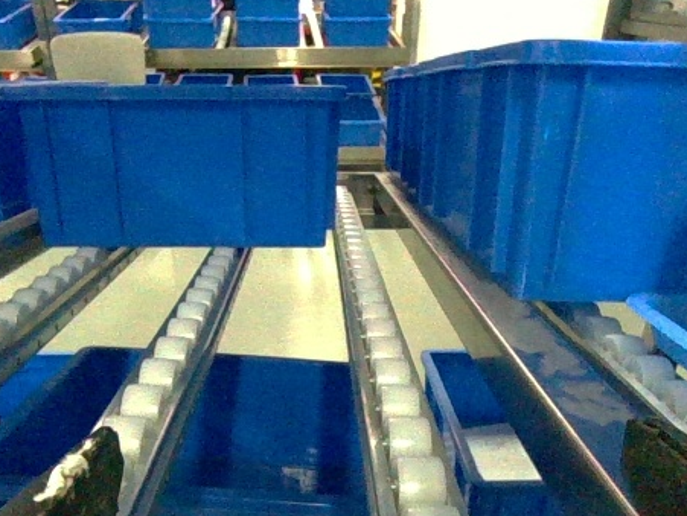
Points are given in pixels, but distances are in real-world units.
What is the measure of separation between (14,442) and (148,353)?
373 mm

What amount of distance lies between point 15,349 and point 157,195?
23.3 cm

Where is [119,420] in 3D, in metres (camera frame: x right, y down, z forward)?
(-0.120, 0.087, 0.320)

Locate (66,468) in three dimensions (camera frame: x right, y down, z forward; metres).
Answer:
(-0.038, 0.029, 0.082)

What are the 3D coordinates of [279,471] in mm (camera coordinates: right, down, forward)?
(-92, 311, 871)

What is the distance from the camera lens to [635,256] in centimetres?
43.0

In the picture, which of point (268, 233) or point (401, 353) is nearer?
point (401, 353)

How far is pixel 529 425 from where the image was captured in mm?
311

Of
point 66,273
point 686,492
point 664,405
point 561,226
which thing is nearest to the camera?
point 686,492

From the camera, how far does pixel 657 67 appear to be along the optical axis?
0.391m

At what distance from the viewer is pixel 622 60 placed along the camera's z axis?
38.2cm

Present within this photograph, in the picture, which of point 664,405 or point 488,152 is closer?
point 664,405

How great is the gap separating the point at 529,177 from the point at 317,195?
0.950 ft

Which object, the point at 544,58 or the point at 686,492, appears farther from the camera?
the point at 544,58

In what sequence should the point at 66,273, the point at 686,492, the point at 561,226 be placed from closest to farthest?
the point at 686,492 < the point at 561,226 < the point at 66,273

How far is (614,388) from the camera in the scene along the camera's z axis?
30.9cm

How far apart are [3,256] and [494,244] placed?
0.493 metres

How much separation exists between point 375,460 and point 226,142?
0.415m

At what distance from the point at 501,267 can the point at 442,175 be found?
0.687 feet

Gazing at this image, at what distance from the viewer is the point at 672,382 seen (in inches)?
14.00

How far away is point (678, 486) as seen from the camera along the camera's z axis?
88 millimetres

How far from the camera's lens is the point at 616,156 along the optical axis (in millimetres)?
407

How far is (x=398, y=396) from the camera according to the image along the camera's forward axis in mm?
350
